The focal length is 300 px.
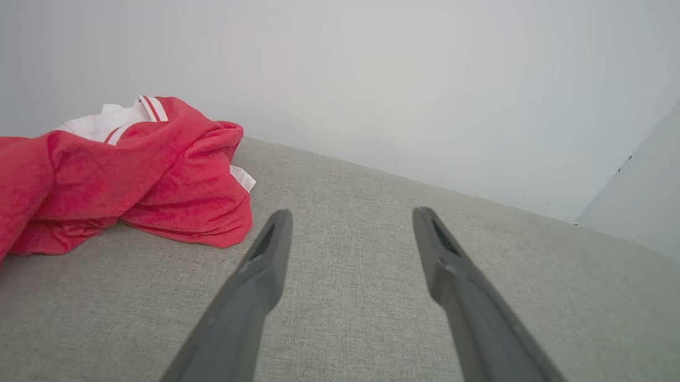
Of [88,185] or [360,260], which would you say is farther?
[360,260]

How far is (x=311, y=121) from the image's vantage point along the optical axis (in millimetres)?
585

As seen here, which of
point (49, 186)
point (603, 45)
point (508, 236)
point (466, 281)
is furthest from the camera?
point (603, 45)

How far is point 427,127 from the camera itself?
0.59 meters

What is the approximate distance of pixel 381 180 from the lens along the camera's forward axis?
42.3cm

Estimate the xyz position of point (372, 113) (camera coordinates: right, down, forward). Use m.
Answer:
(0.063, -0.151, 0.576)

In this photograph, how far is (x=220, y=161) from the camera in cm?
25.9

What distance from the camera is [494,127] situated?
23.52 inches

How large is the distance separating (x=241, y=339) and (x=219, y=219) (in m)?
0.21

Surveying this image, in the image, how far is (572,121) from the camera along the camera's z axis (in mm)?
589

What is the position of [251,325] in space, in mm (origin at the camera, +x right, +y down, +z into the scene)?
(-20, 30, 71)

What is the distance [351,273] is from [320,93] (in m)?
0.38

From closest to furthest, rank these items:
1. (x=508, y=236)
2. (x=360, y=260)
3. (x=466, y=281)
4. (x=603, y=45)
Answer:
1. (x=466, y=281)
2. (x=360, y=260)
3. (x=508, y=236)
4. (x=603, y=45)

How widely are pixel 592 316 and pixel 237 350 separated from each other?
1.272 feet

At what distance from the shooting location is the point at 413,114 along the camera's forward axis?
57.8 cm

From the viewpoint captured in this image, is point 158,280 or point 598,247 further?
point 598,247

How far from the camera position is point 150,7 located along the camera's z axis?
477mm

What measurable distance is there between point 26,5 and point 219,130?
525mm

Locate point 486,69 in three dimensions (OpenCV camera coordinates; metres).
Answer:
(0.269, -0.224, 0.529)

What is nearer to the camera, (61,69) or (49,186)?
(49,186)

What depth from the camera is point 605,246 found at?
45.0cm

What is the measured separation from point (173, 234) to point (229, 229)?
0.149ft

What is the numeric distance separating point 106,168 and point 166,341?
0.12 meters
